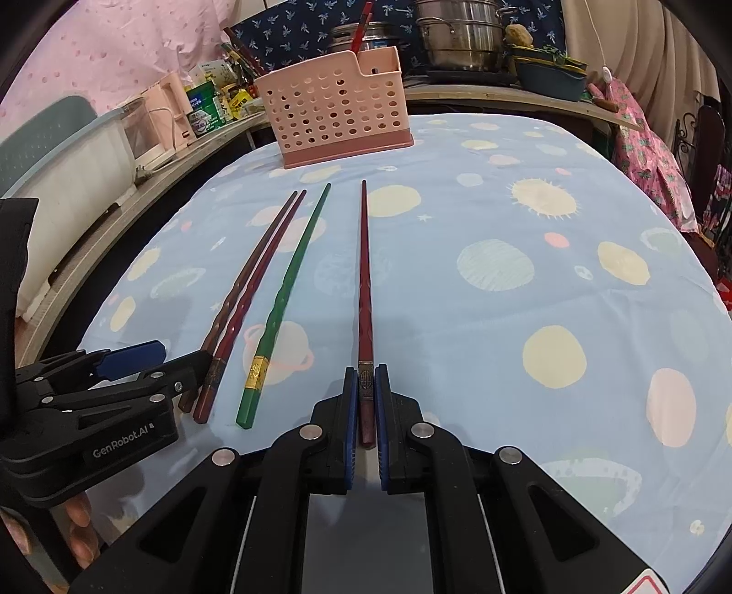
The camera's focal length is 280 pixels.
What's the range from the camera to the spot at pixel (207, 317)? 7.2in
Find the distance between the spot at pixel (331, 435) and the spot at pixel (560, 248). 7.1in
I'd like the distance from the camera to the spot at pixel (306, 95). 10.8in
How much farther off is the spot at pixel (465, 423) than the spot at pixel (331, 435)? 1.2in
